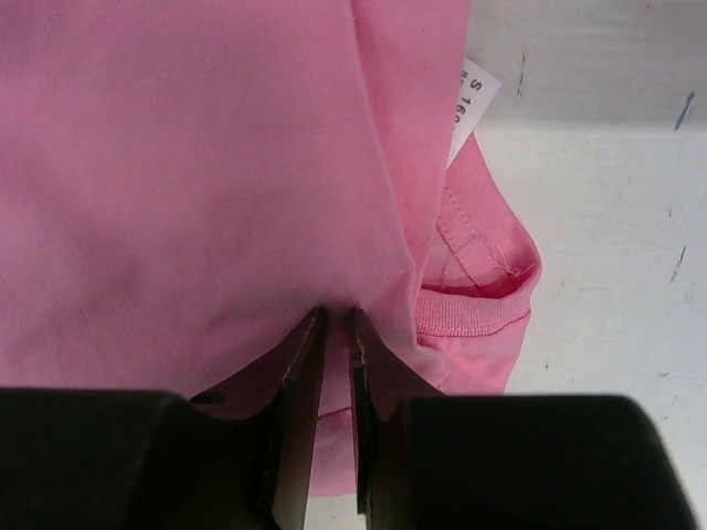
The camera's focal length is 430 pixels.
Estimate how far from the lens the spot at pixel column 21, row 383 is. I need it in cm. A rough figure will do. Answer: 14 cm
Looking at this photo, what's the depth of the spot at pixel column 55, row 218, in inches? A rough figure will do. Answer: 5 in
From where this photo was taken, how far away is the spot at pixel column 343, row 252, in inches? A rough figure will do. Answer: 6 in
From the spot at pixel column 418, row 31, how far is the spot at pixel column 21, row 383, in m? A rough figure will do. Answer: 0.16 m
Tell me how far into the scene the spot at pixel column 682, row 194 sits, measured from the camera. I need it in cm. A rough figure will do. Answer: 16 cm
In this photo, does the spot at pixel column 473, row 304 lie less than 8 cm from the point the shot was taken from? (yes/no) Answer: no
